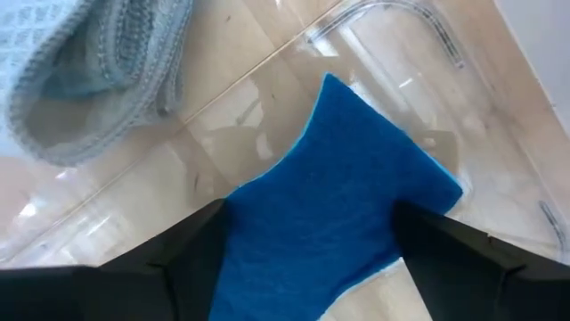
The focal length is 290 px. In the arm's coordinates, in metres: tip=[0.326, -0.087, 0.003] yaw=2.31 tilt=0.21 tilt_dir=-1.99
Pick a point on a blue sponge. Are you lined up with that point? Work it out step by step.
Blue sponge: pixel (334, 205)
Going straight down, the gripper lands at: (314, 210)
Offset right in the image ≈ 0.007 m
Offset up in the image ≈ 0.003 m
Image right, in the arm's axes = (cos(yaw), sin(yaw)) = (cos(2.31), sin(2.31)) = (-0.674, 0.739)
Image up, in the arm's axes = (-sin(yaw), cos(yaw)) = (-0.739, -0.674)
Move = offset right · image right + offset up · image up = 0.007 · (-0.674, 0.739) + 0.003 · (-0.739, -0.674) = (-0.007, 0.003) m
Target = tip + move = (0.326, -0.087) + (-0.007, 0.003) = (0.319, -0.084) m
Length of the move = √((-0.007)² + 0.003²) = 0.008 m
Lined up (within 0.02 m)? 0.008 < 0.02, so yes
